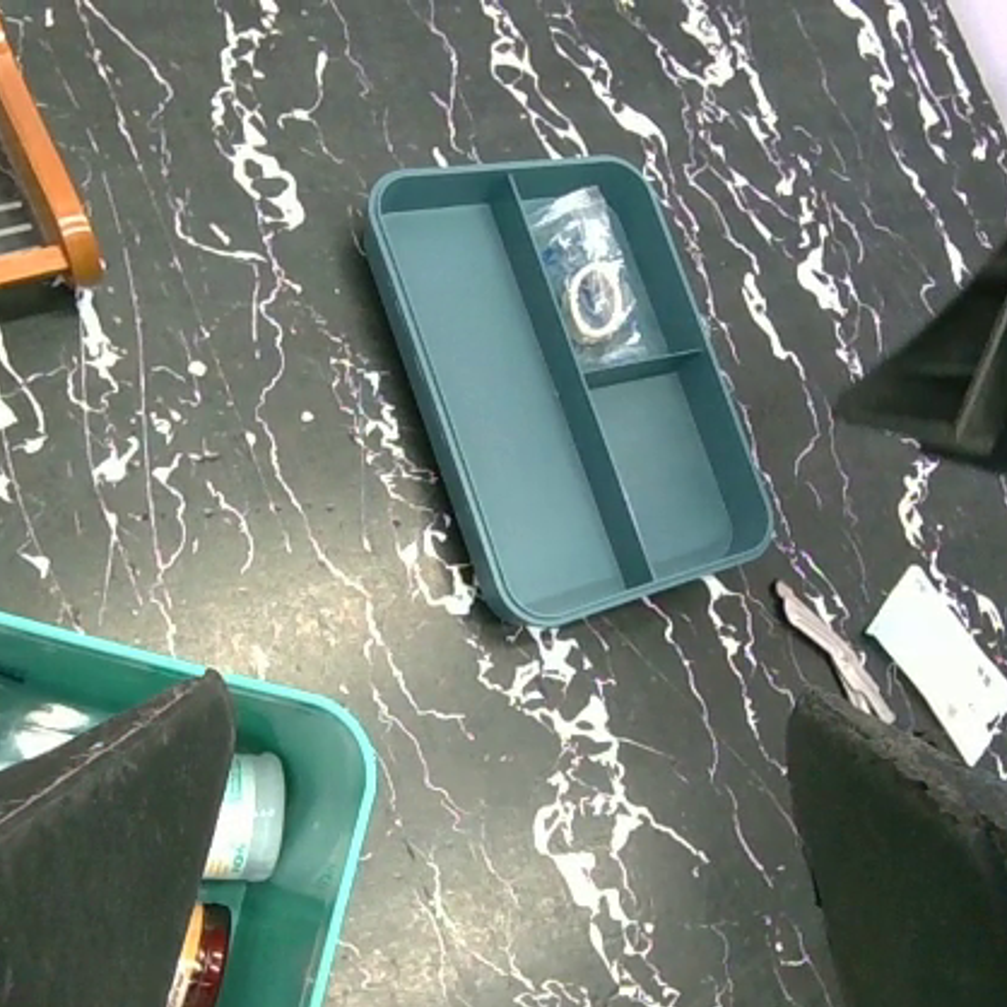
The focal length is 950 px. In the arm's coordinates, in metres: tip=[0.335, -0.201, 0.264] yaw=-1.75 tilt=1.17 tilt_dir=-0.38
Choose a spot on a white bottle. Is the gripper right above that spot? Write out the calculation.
White bottle: at (246, 844)
Where the gripper would land: (261, 772)
Gap right in the picture ~ -0.003 m
Gap up in the picture ~ -0.024 m
Picture right, in the arm's axes = (cos(yaw), sin(yaw)) = (cos(-1.75), sin(-1.75)) = (-0.178, -0.984)
Picture up, in the arm's axes = (-sin(yaw), cos(yaw)) = (0.984, -0.178)
Move = gap right * picture right + gap up * picture up = -0.003 * (-0.178, -0.984) + (-0.024) * (0.984, -0.178) = (-0.023, 0.007) m
New position = tip + move = (0.335, -0.201) + (-0.023, 0.007) = (0.312, -0.194) m
Distance to move = sqrt((-0.023)**2 + 0.007**2) = 0.024 m
Lined up (within 0.02 m)? 0.024 >= 0.02, so no
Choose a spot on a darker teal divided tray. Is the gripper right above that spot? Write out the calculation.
Darker teal divided tray: at (605, 487)
Where the gripper would land: (261, 772)
Gap right in the picture ~ 0.155 m
Gap up in the picture ~ 0.139 m
Picture right, in the arm's axes = (cos(yaw), sin(yaw)) = (cos(-1.75), sin(-1.75)) = (-0.178, -0.984)
Picture up, in the arm's axes = (-sin(yaw), cos(yaw)) = (0.984, -0.178)
Move = gap right * picture right + gap up * picture up = 0.155 * (-0.178, -0.984) + 0.139 * (0.984, -0.178) = (0.109, -0.177) m
New position = tip + move = (0.335, -0.201) + (0.109, -0.177) = (0.444, -0.378) m
Distance to move = sqrt(0.109**2 + (-0.177)**2) = 0.208 m
Lined up (within 0.02 m)? 0.208 >= 0.02, so no
